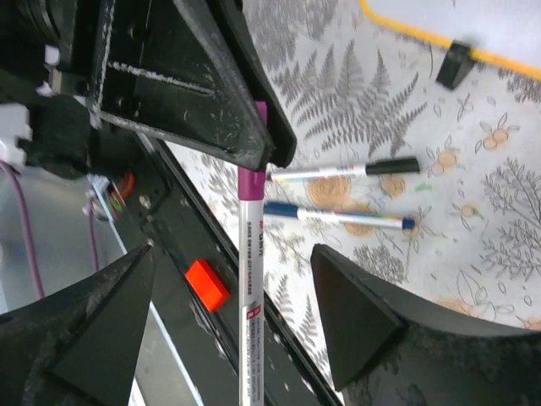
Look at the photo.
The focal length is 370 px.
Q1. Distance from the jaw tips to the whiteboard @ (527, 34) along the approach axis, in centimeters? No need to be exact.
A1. The whiteboard @ (527, 34) is 15 centimeters ahead.

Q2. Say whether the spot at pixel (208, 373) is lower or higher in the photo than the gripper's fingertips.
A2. The spot at pixel (208, 373) is lower in the photo.

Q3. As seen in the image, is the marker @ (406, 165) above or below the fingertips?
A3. In the image, the marker @ (406, 165) is above the fingertips.

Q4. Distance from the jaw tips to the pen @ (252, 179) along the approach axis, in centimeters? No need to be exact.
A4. The pen @ (252, 179) is 2 centimeters ahead.

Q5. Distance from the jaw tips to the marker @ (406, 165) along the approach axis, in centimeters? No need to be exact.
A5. The marker @ (406, 165) is 13 centimeters ahead.

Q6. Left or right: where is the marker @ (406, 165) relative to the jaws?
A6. Right for the marker @ (406, 165).

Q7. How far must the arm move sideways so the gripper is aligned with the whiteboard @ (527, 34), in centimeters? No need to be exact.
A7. For the whiteboard @ (527, 34): 18 centimeters to the right.

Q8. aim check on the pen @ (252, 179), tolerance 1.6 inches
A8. yes

